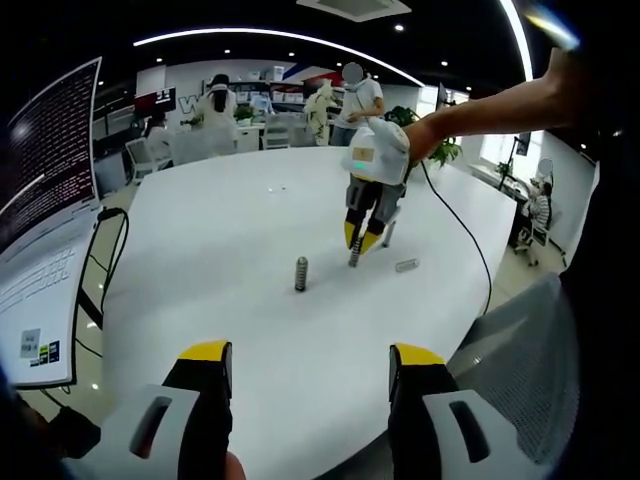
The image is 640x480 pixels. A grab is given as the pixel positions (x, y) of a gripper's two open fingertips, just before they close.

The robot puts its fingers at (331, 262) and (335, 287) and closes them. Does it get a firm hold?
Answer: No

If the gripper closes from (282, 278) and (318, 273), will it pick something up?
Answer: Yes

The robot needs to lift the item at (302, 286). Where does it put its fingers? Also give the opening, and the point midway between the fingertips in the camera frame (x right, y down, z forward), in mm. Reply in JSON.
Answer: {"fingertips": [[294, 265], [309, 288]], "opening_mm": 48, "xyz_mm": [-19, 38, 293]}

